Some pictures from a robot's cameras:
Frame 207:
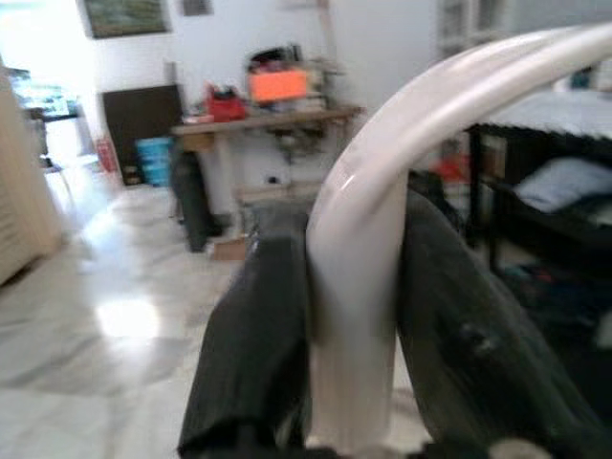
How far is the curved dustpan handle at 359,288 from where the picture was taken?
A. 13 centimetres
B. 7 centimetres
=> B
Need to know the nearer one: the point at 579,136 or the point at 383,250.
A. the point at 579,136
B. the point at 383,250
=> B
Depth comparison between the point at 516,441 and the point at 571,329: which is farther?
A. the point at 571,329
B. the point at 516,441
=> A
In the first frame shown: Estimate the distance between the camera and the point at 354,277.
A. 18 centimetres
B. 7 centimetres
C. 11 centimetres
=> B
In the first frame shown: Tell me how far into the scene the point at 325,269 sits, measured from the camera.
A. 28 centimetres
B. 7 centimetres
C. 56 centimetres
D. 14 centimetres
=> B
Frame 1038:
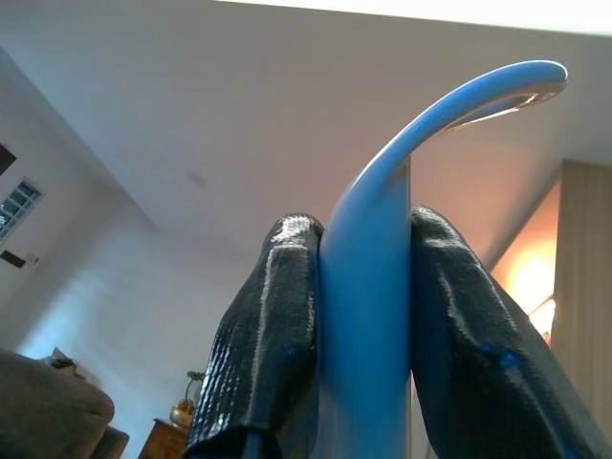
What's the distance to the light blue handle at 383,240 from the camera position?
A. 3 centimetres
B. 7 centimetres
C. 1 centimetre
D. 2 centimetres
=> B
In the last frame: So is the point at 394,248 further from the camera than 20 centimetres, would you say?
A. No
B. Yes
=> A
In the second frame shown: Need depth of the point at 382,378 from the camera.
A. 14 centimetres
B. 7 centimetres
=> B
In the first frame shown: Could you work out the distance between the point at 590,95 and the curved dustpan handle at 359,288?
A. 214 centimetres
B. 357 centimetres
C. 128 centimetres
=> C
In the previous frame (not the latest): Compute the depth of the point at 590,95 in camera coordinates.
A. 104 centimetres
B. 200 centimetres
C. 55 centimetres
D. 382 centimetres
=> A
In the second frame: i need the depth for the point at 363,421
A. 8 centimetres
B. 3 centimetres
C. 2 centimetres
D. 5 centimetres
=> A
